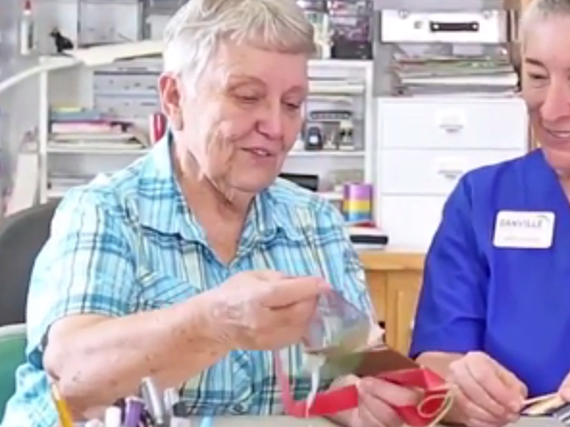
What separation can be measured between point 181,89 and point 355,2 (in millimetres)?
1969

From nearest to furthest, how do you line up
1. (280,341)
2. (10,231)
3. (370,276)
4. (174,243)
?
(280,341) → (174,243) → (10,231) → (370,276)

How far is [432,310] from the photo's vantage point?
5.57 ft

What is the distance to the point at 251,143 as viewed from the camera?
1.55m

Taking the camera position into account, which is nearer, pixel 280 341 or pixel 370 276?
pixel 280 341

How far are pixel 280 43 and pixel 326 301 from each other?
0.37 metres

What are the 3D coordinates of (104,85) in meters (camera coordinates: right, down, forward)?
(-0.49, -0.35, 3.59)

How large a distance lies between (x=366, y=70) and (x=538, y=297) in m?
1.87

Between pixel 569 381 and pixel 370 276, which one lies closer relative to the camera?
pixel 569 381

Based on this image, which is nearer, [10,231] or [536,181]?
[536,181]

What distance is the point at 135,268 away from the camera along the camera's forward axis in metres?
1.53

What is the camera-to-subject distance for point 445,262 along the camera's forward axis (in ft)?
5.65

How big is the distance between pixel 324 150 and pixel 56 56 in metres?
0.75

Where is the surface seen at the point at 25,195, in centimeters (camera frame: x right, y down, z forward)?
(-68, -5, 349)

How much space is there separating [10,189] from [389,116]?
1059 mm

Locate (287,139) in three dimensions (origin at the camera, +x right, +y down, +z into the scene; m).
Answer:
(0.00, -0.09, 1.58)

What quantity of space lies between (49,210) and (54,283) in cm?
93

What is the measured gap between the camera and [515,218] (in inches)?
66.9

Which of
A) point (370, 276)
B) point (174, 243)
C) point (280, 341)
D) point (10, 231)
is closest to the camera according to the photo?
point (280, 341)

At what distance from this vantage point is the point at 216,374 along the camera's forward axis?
5.05ft

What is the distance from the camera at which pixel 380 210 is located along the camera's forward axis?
3386 mm

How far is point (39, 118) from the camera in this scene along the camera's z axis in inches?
141

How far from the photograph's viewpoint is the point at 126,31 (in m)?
3.62
